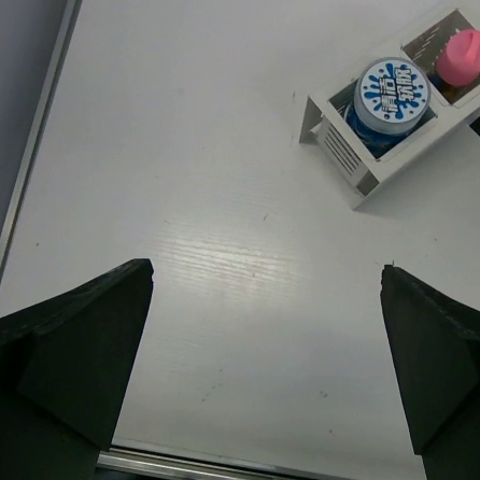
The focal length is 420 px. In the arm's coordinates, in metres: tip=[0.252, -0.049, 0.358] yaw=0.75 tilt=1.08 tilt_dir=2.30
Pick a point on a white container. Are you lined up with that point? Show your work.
White container: pixel (421, 41)
Spot straight below the gripper: (262, 299)
Offset right in the picture ~ 0.150 m
Offset up in the picture ~ 0.249 m
Picture right, in the arm's axes = (cos(yaw), sin(yaw)) = (cos(0.75), sin(0.75)) = (0.732, 0.682)
Picture up, in the arm's axes = (-sin(yaw), cos(yaw)) = (-0.682, 0.732)
Move = offset right * picture right + offset up * picture up = 0.150 * (0.732, 0.682) + 0.249 * (-0.682, 0.732) = (-0.060, 0.285) m
Target = tip + move = (0.252, -0.049) + (-0.060, 0.285) = (0.192, 0.236) m
Length of the move = sqrt((-0.060)**2 + 0.285**2) = 0.291 m
Lined up (within 0.02 m)? 0.291 >= 0.02, so no
